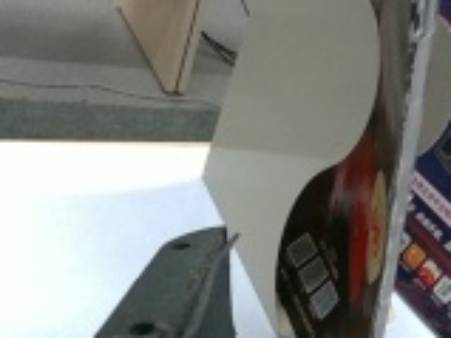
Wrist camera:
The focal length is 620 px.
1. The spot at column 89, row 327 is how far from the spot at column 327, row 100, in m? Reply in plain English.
Roughly 0.15 m.
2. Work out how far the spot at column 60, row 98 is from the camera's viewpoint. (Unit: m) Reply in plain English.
Its depth is about 1.71 m.
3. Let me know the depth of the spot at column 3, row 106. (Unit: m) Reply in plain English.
Around 1.61 m.
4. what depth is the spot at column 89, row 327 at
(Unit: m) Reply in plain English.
The depth is 0.30 m.
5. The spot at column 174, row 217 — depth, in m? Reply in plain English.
It's about 0.38 m away.
